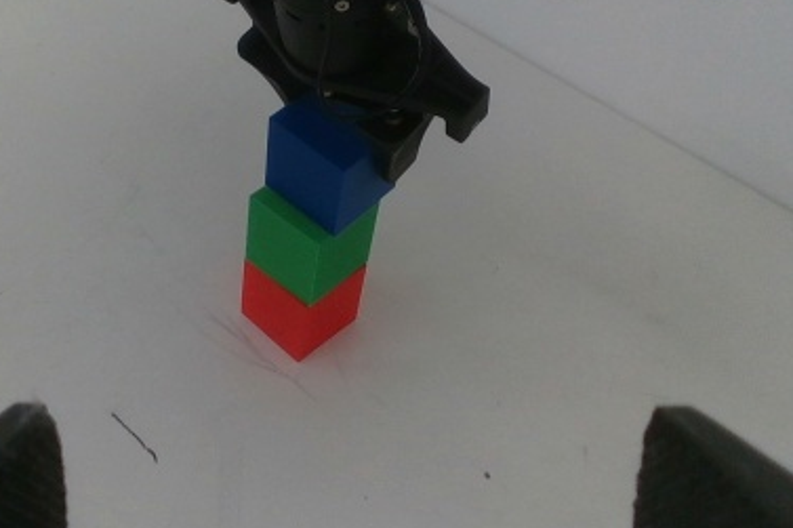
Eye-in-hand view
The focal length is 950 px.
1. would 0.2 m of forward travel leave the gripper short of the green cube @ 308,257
Yes.
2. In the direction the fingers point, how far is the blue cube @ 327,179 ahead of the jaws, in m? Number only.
0.331
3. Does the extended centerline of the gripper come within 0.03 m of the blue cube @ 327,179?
No.
